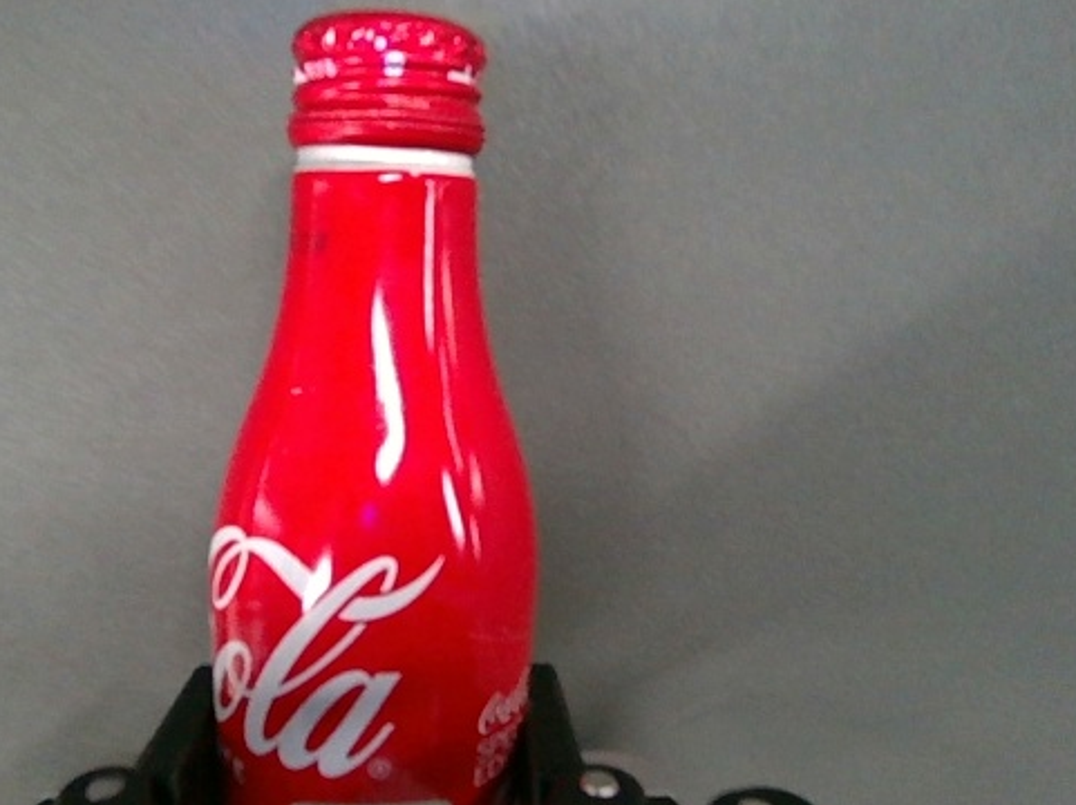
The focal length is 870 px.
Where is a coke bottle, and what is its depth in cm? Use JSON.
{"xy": [374, 540], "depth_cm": 11.3}
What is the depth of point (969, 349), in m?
0.163
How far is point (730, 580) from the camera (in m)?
0.172
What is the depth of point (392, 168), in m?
0.114
